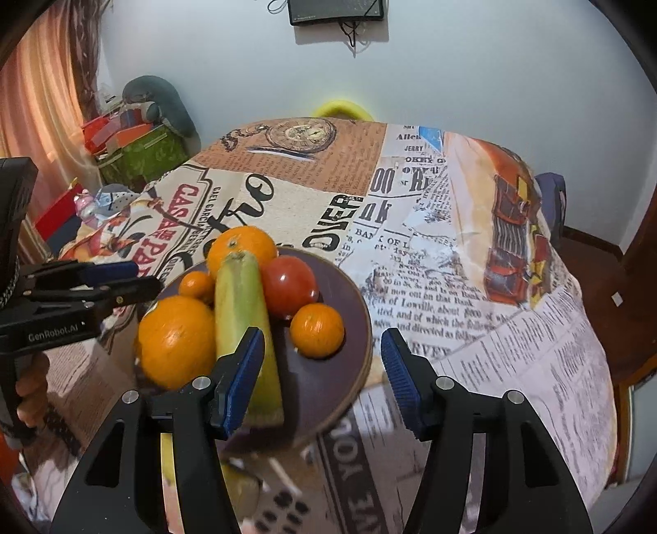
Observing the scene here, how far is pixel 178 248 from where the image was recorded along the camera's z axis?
0.284 metres

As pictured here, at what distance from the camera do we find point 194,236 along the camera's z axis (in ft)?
1.010

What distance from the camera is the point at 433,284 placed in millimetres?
215

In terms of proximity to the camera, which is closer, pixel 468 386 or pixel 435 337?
pixel 468 386

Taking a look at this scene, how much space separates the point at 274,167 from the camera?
14.72 inches

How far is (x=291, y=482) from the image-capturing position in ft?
0.384

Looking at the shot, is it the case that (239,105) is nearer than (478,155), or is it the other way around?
(478,155)

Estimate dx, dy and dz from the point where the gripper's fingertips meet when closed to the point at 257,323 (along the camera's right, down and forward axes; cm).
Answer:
(-3.9, -0.6, 1.5)

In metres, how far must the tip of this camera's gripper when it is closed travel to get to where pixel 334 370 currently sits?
0.041

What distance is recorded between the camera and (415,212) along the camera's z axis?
29.4cm

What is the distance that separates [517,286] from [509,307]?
0.034 metres

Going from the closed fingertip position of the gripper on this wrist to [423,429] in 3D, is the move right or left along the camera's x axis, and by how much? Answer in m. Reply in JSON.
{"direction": "right", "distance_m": 0.030}

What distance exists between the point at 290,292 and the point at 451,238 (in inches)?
7.41

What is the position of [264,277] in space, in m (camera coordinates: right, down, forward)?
(-0.040, 0.004, 0.179)

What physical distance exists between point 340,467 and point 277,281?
0.439 ft

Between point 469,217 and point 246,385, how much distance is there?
0.921 ft

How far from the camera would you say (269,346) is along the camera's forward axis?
0.143 meters

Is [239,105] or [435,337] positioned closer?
[435,337]

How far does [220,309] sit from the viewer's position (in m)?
0.147

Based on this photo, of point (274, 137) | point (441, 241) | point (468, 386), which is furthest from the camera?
point (274, 137)

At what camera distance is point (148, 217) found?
1.032 feet

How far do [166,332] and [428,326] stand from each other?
189 mm

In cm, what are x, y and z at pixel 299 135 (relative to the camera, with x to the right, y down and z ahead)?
(-4.0, -25.1, 42.0)

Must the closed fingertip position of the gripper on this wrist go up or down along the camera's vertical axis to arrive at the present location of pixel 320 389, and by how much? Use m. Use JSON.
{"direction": "down", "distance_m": 0.038}

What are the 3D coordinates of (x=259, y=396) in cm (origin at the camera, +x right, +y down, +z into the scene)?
(-3.2, 6.5, 11.9)

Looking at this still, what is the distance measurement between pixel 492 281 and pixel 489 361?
0.090 meters

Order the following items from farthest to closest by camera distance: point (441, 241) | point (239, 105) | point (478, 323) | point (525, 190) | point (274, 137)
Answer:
1. point (239, 105)
2. point (274, 137)
3. point (525, 190)
4. point (441, 241)
5. point (478, 323)
